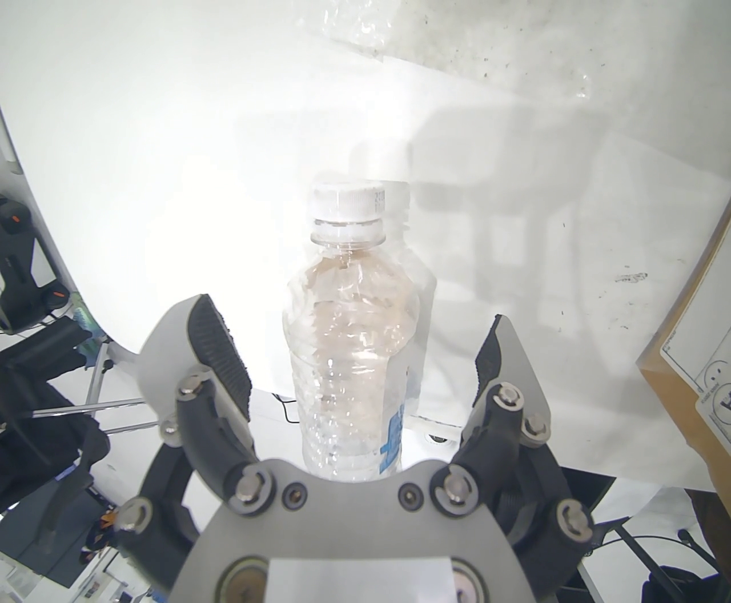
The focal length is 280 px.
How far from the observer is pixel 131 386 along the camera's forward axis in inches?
66.49

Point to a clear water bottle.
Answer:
[349, 354]

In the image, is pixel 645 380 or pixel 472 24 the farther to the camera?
pixel 645 380

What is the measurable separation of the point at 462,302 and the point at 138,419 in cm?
245.2

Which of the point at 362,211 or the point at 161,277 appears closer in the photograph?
the point at 362,211

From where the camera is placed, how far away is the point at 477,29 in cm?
9.4

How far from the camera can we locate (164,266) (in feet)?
0.68

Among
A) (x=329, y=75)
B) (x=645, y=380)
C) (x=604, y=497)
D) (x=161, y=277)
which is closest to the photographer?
(x=329, y=75)

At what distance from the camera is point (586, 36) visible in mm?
84

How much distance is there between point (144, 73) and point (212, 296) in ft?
0.45

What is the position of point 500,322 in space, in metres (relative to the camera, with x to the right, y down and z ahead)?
(0.061, 0.008, 0.116)

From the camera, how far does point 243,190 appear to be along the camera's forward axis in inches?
6.09

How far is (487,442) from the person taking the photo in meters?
0.07

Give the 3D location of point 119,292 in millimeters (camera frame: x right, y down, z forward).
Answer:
(-216, -11, 239)

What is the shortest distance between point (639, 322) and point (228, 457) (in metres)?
0.18

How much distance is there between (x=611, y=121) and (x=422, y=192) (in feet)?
0.25

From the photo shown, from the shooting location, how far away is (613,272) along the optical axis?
121 mm

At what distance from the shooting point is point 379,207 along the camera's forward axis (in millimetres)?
106
